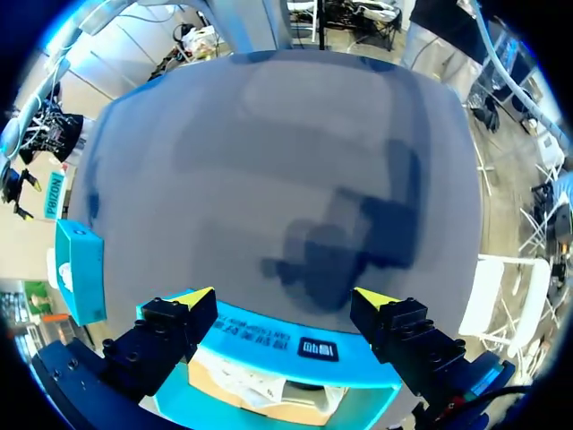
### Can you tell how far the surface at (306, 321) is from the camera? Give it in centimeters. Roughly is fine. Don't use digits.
twenty-nine centimetres

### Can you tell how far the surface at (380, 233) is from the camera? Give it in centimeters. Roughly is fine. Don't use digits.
twenty-nine centimetres

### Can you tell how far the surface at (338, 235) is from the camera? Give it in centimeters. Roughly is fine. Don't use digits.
thirty centimetres

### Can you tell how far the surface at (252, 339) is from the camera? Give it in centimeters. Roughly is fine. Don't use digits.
twenty-two centimetres

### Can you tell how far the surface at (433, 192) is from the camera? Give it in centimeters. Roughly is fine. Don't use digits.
twenty-eight centimetres

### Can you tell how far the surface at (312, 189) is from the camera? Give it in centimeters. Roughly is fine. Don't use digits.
thirty-one centimetres

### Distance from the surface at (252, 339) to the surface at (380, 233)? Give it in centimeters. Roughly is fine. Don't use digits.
twenty-six centimetres

